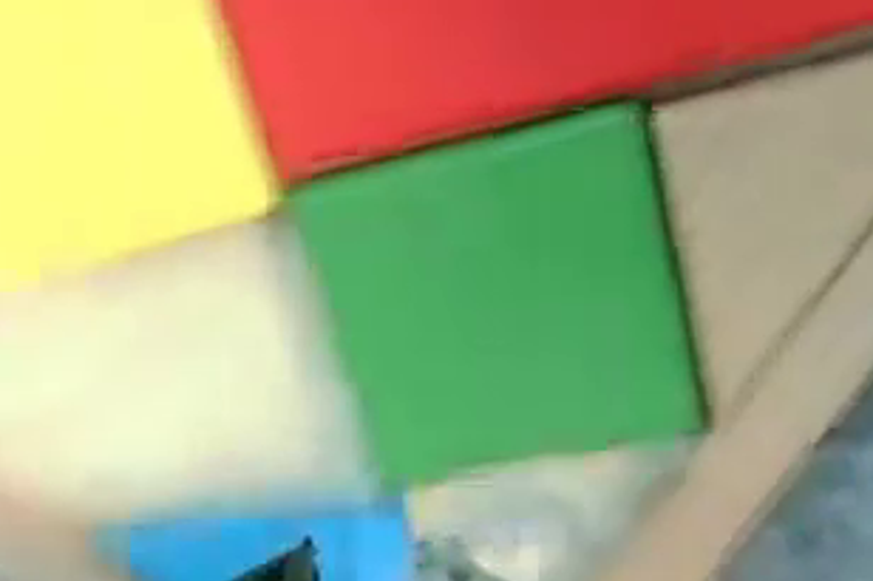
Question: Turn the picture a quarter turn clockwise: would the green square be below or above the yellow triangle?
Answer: below

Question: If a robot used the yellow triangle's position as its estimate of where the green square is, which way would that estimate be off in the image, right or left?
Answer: left

